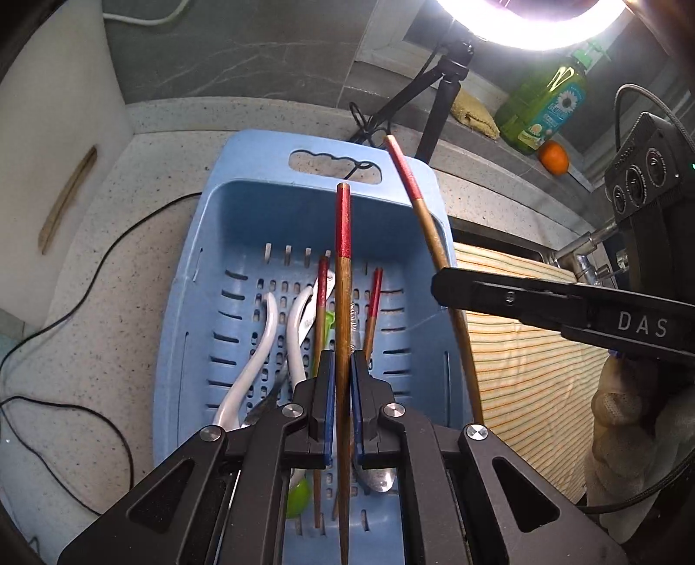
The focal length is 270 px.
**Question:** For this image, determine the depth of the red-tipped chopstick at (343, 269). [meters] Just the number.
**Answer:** 0.125

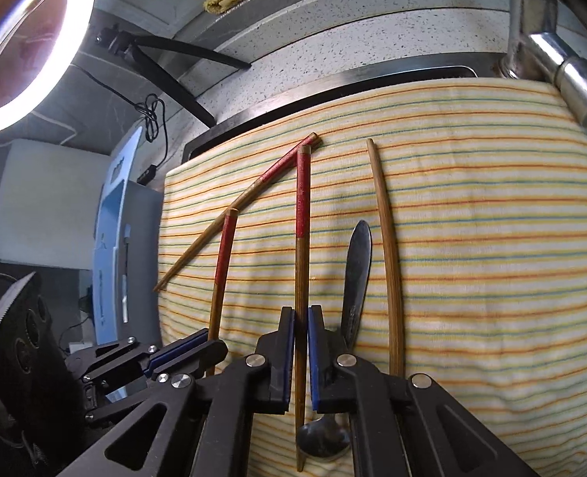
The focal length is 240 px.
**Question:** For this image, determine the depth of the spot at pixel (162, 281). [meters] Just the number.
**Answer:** 0.214

